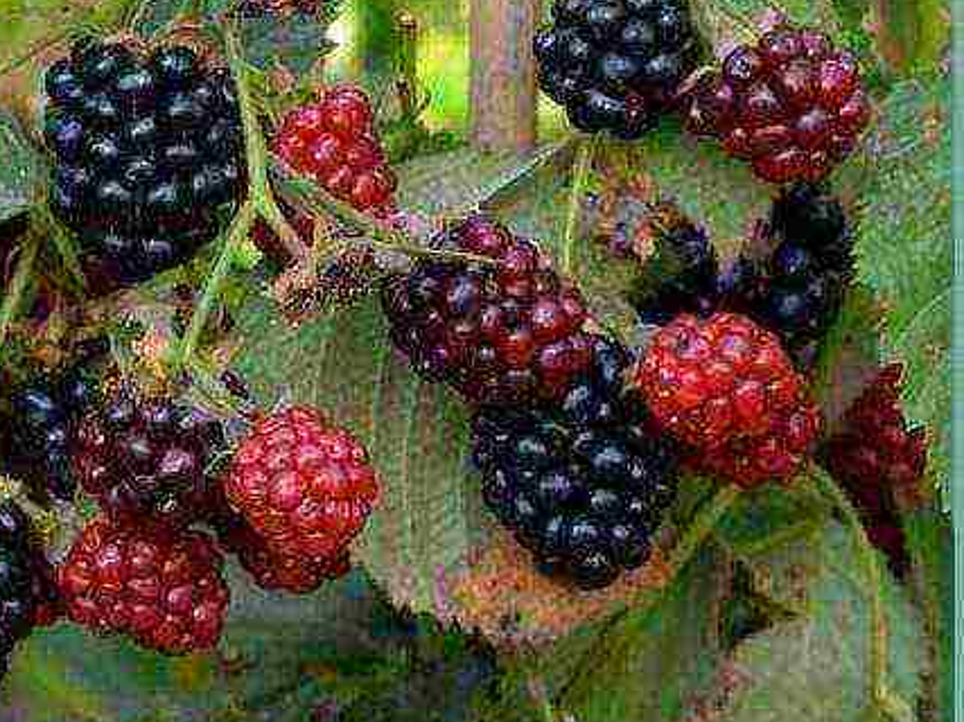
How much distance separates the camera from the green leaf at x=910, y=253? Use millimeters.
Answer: 349 millimeters
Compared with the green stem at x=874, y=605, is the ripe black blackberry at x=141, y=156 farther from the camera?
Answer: No
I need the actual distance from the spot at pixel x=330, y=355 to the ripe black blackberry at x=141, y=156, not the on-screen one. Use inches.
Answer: 1.5 inches
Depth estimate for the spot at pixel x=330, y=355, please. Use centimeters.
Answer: 35.0 centimeters
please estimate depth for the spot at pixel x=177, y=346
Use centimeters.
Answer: 32.8 centimeters
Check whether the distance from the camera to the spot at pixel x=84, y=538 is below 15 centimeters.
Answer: No
